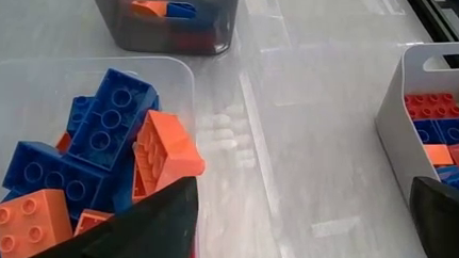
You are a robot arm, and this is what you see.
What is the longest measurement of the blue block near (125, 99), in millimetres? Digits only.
65
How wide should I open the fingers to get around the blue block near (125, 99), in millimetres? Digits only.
36
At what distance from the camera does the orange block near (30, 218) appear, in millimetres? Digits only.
195
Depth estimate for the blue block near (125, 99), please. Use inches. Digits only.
9.5
